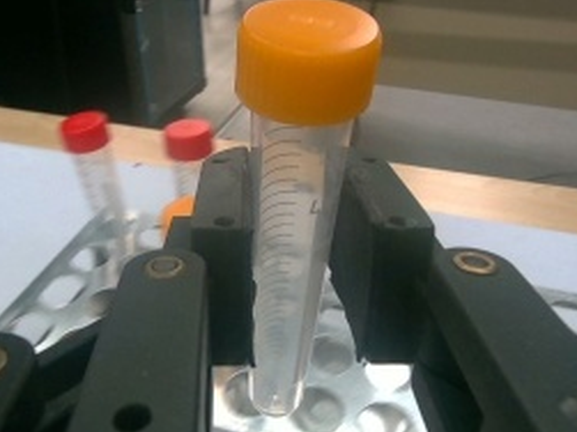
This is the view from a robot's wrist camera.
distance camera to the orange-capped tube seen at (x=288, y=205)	8.2 centimetres.
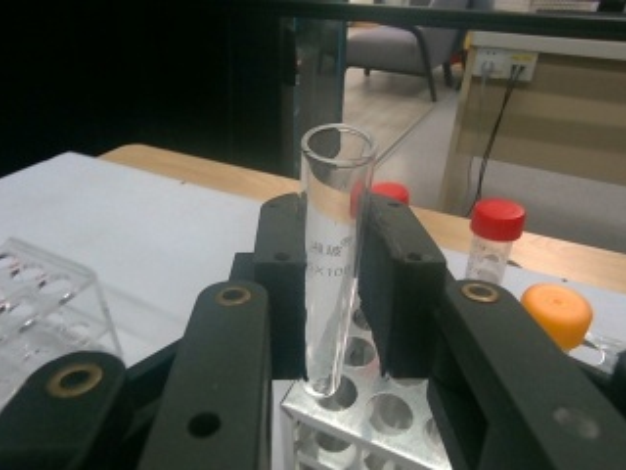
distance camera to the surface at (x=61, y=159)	54.6 centimetres.
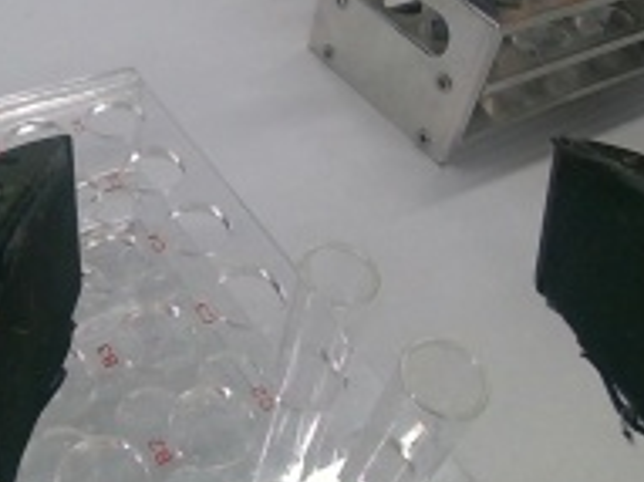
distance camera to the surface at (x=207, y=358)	16.3 centimetres.
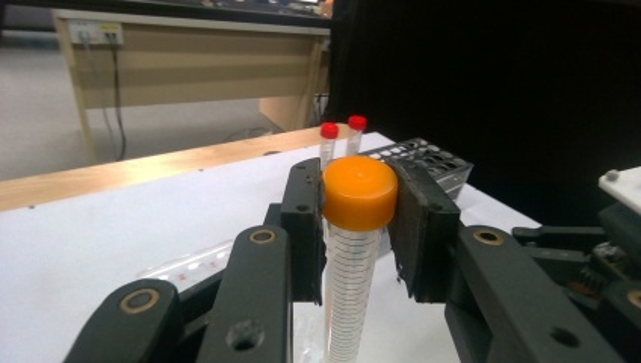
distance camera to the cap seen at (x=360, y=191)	9.5 centimetres.
